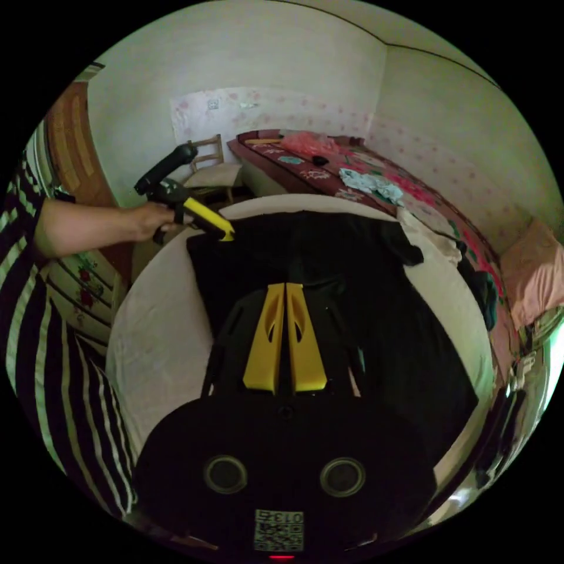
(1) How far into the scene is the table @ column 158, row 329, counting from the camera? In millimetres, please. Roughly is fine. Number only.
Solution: 249
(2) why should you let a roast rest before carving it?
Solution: resting lets the juices settle back into the meat so less runs out when you cut it.
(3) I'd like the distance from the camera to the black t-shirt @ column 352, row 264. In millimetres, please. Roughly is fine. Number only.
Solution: 348
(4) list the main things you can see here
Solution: a black garment, a round pale surface, black and yellow grippers, a person's arm, a chair, a bed with a red patterned cover and a pink pillow.
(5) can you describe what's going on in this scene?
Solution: a fisheye view shows a bedroom where a dark garment is spread on a pale round surface. someone in a striped outfit reaches in from the left with a black and yellow gripper, and another yellow-tipped gripper is in the foreground. behind them there's a chair and a bed with a red patterned cover.
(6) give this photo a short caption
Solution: a person in stripes holds a gripper over a black garment laid out on a round surface.
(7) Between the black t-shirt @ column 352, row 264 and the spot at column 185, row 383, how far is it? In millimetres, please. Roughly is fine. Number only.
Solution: 398
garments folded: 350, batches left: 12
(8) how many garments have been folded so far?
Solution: 350 garments
